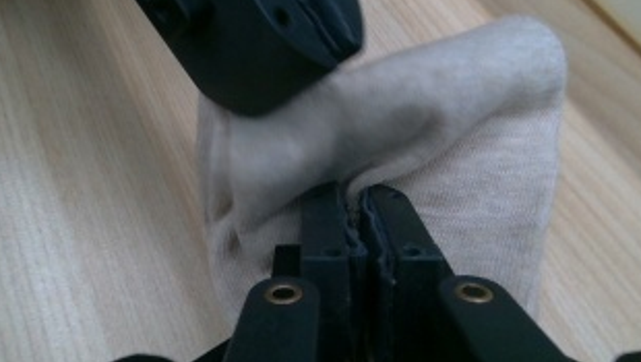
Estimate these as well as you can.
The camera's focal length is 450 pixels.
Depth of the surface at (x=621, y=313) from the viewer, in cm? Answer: 12.2 centimeters
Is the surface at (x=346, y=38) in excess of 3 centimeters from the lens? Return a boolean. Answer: true
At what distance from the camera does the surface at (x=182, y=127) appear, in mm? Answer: 129 millimeters
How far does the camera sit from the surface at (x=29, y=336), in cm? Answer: 10.0 centimeters
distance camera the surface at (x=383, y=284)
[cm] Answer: 7.2 centimeters
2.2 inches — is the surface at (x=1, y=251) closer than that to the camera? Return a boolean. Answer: false
